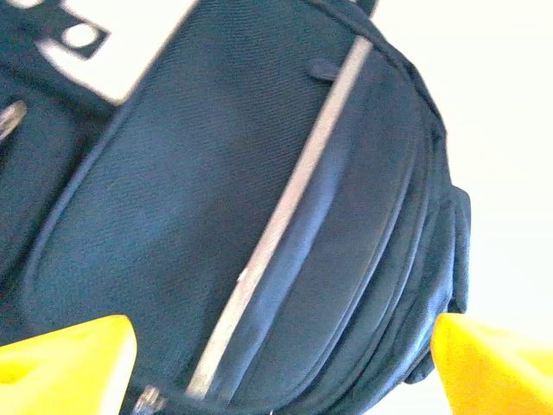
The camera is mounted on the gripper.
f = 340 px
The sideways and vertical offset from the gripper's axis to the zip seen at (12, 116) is 15.1 centimeters left and 3.6 centimeters up.
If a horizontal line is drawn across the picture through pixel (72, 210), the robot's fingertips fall below it.
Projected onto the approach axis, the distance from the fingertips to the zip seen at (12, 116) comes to 12.2 centimeters.
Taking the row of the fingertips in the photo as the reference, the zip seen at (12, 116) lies above it.
